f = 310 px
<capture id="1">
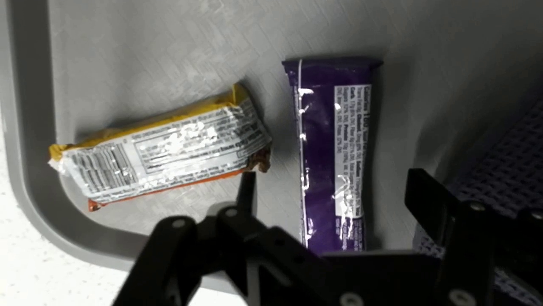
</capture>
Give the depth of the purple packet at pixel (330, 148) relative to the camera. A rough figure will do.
6 inches
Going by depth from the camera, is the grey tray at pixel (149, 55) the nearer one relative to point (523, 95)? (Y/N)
N
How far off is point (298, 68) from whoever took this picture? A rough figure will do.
6 inches
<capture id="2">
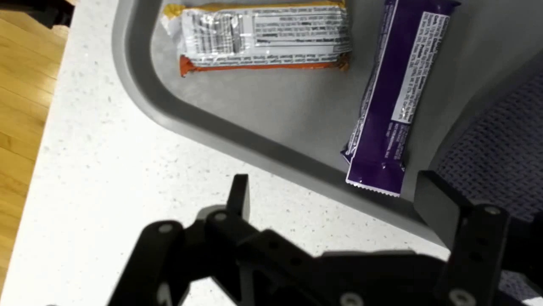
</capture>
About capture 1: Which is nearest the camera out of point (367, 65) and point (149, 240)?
Point (149, 240)
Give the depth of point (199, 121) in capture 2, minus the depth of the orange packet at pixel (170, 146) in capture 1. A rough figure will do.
3 inches
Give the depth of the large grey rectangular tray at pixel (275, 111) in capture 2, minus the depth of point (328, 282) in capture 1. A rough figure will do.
6 inches
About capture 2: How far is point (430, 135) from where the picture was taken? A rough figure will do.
9 inches
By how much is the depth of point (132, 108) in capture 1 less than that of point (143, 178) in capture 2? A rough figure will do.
3 inches
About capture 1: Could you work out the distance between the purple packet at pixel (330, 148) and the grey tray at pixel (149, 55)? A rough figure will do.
4 inches
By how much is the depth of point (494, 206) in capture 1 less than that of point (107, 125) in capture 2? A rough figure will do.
4 inches
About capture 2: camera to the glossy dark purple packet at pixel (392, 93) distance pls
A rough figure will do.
8 inches
